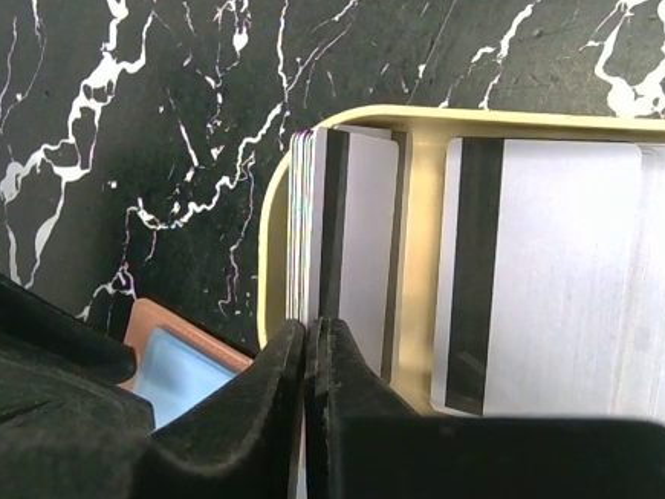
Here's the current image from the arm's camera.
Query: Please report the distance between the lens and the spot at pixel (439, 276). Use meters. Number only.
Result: 0.193
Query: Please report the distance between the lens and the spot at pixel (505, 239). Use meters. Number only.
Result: 0.175
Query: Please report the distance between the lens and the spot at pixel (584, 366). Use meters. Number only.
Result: 0.170
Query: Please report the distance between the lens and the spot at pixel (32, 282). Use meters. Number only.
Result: 0.277
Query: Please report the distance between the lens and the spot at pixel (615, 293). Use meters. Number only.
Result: 0.164
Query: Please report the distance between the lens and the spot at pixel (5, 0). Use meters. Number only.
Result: 0.258
